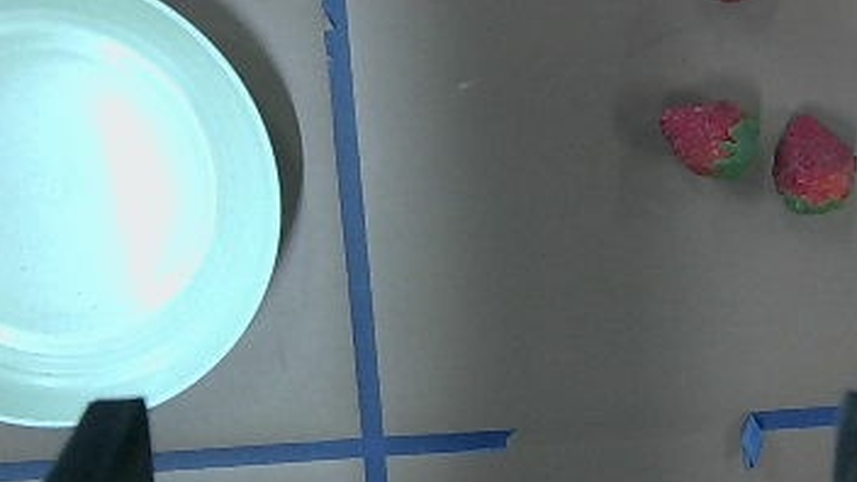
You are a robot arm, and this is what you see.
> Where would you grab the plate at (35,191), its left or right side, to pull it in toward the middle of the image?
right
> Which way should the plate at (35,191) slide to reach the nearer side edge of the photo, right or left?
left
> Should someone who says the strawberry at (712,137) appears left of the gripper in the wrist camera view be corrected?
yes
